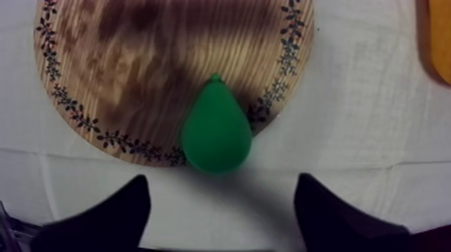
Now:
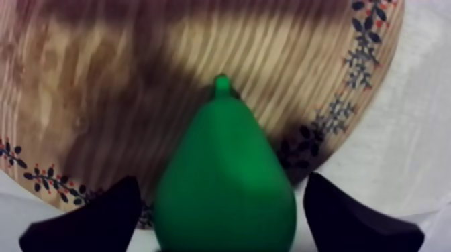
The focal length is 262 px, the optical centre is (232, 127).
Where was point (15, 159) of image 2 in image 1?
[92, 127]
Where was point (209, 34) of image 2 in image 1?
[208, 54]
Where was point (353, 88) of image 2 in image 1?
[285, 75]
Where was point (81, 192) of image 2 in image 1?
[135, 144]
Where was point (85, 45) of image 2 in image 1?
[143, 60]
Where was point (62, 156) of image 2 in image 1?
[126, 122]
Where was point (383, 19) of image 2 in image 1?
[299, 36]
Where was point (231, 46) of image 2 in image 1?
[218, 59]
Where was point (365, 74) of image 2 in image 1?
[291, 67]
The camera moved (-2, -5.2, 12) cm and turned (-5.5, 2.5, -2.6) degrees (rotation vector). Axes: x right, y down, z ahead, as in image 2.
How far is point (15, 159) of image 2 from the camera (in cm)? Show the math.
Same point in image 1: (92, 127)
Lens distortion: too large to triangulate
Depth by eye ≈ 12.7 cm
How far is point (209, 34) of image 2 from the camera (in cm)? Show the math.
Same point in image 1: (208, 54)
Lens distortion: too large to triangulate
Depth by eye ≈ 12.0 cm
